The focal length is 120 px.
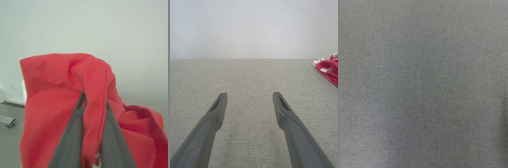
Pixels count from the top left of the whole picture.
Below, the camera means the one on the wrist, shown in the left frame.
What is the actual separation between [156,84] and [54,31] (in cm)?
40.2

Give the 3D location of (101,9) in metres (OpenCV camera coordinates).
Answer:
(0.050, -0.213, 0.341)

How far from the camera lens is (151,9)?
0.996 ft

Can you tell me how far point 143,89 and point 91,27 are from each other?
282 mm

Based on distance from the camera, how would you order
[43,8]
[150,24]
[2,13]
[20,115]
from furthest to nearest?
[20,115] > [2,13] > [43,8] > [150,24]

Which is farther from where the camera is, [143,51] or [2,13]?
[2,13]

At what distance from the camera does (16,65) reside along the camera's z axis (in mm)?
563

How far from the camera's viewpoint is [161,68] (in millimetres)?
371

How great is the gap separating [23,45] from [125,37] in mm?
390

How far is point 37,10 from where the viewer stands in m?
0.399

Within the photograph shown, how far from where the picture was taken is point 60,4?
369 millimetres

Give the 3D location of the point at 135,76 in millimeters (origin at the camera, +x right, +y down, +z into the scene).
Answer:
(183, -27, 413)

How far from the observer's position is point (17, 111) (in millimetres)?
792

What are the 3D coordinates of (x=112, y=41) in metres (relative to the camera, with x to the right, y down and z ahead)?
(0.092, -0.134, 0.378)

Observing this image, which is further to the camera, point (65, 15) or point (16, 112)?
point (16, 112)

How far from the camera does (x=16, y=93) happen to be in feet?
2.216

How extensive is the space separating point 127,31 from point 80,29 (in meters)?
0.143

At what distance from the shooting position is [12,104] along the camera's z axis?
0.768 meters

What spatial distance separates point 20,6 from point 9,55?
22.3 cm

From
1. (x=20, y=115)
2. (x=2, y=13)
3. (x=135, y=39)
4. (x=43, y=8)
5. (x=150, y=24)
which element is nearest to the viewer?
(x=150, y=24)

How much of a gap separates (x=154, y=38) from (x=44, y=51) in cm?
38.3

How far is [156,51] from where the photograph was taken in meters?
0.352

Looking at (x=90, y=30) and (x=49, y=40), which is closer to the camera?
(x=90, y=30)
